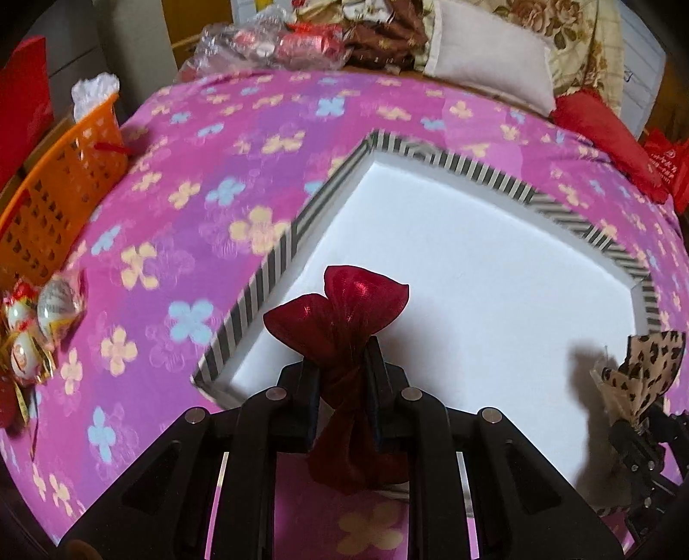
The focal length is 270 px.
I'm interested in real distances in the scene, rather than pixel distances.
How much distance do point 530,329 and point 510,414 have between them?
0.060 metres

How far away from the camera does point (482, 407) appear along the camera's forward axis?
0.411 feet

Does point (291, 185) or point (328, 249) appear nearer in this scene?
point (328, 249)

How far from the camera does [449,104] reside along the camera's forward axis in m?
0.327

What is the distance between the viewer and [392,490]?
101 millimetres

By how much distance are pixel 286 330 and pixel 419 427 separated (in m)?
0.062

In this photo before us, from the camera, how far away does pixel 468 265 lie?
17.2 cm

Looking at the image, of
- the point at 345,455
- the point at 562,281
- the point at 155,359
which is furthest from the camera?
the point at 562,281

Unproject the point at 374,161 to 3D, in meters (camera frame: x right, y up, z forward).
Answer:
(0.030, 0.107, 0.217)

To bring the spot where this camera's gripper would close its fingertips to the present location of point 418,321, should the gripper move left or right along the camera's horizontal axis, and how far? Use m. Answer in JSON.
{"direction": "right", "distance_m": 0.047}

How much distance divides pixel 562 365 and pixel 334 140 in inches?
11.67

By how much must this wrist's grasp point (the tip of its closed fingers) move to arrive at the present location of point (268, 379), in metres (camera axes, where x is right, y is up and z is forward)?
(-0.040, -0.019, 0.006)

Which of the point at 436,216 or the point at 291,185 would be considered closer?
the point at 436,216

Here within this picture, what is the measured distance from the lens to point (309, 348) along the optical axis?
99 mm

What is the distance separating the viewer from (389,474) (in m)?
0.083

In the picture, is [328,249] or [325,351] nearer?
[325,351]

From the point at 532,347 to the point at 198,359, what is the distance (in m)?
0.218

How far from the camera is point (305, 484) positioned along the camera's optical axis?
0.359ft

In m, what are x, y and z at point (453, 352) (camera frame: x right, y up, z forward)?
(0.066, -0.041, 0.143)

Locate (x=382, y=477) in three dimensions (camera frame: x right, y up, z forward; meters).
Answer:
(0.017, -0.078, 0.084)

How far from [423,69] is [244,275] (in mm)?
716

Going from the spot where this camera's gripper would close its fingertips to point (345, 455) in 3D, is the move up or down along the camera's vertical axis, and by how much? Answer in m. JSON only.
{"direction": "down", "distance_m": 0.031}

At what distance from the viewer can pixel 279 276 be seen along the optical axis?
6.01 inches

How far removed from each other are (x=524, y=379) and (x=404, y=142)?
7.89 inches

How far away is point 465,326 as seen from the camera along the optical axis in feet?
0.493

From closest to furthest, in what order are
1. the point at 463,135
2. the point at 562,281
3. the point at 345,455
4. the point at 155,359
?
the point at 345,455
the point at 155,359
the point at 562,281
the point at 463,135

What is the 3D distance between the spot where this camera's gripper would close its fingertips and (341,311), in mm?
29
